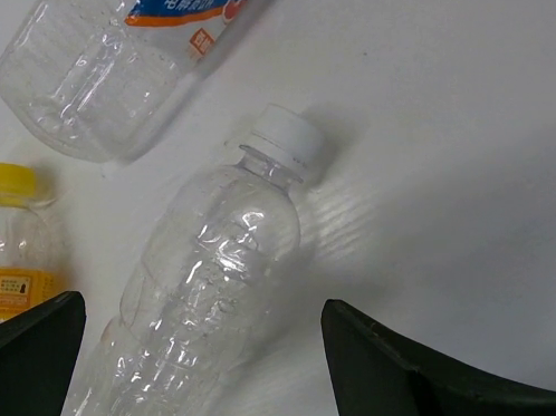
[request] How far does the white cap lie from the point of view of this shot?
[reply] 7.1 inches
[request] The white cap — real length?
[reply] 1.2 inches
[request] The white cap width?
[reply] 0.8 inches
